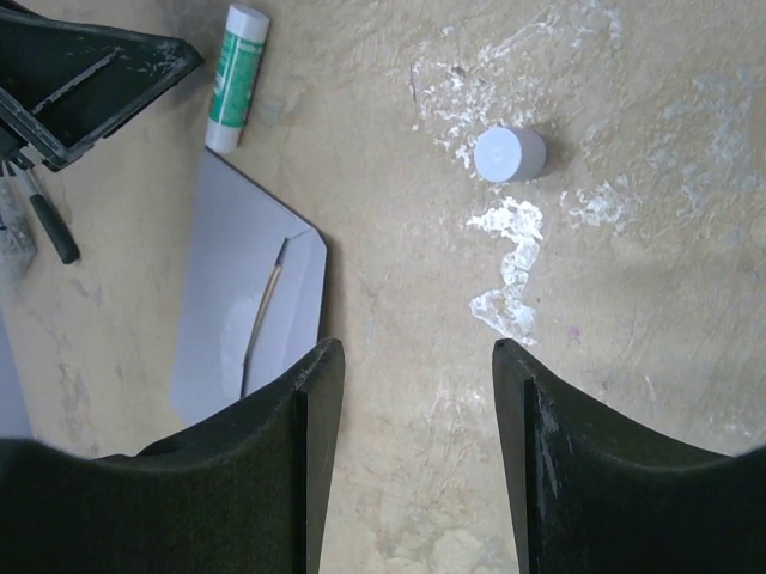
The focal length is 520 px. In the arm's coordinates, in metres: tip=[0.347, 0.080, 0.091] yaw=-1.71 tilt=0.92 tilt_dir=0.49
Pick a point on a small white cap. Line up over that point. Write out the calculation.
Small white cap: at (510, 152)
Where the gripper would land: (541, 339)
Error right in the image ≈ -0.001 m
Error up in the image ≈ 0.072 m
Image right, in the arm's axes = (cos(yaw), sin(yaw)) = (cos(-1.71), sin(-1.71)) = (-0.139, -0.990)
Image up, in the arm's axes = (-sin(yaw), cos(yaw)) = (0.990, -0.139)
Move = error right * image right + error up * image up = -0.001 * (-0.139, -0.990) + 0.072 * (0.990, -0.139) = (0.071, -0.009) m
Target = tip + move = (0.347, 0.080) + (0.071, -0.009) = (0.418, 0.071) m
Length of the move = sqrt(0.071^2 + (-0.009)^2) = 0.072 m
Lined up already (within 0.02 m)? 0.072 >= 0.02, so no
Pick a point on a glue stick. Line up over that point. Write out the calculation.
Glue stick: at (247, 26)
Where the gripper would land: (541, 339)
Error right in the image ≈ -0.151 m
Error up in the image ≈ 0.147 m
Image right, in the arm's axes = (cos(yaw), sin(yaw)) = (cos(-1.71), sin(-1.71)) = (-0.139, -0.990)
Image up, in the arm's axes = (-sin(yaw), cos(yaw)) = (0.990, -0.139)
Move = error right * image right + error up * image up = -0.151 * (-0.139, -0.990) + 0.147 * (0.990, -0.139) = (0.167, 0.129) m
Target = tip + move = (0.347, 0.080) + (0.167, 0.129) = (0.514, 0.209) m
Length of the move = sqrt(0.167^2 + 0.129^2) = 0.211 m
Lined up already (within 0.02 m)? 0.211 >= 0.02, so no
